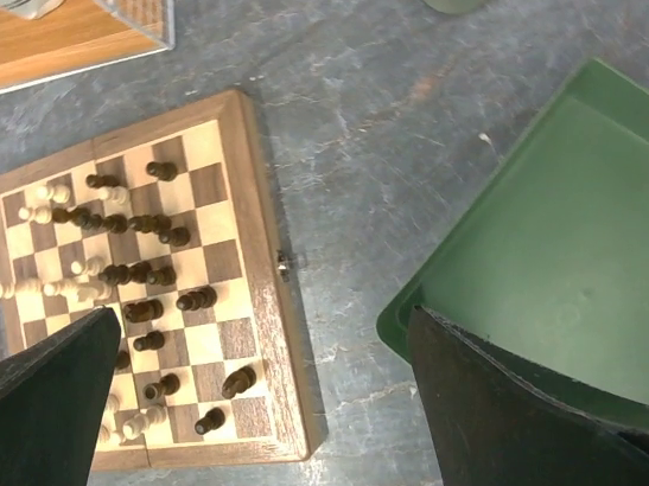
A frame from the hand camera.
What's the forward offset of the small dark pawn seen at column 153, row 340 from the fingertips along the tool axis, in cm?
13.1 cm
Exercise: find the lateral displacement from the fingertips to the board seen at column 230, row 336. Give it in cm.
2.6 cm left
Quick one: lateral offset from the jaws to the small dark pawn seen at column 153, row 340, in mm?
89 mm left
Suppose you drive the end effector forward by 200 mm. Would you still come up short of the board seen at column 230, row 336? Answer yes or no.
no
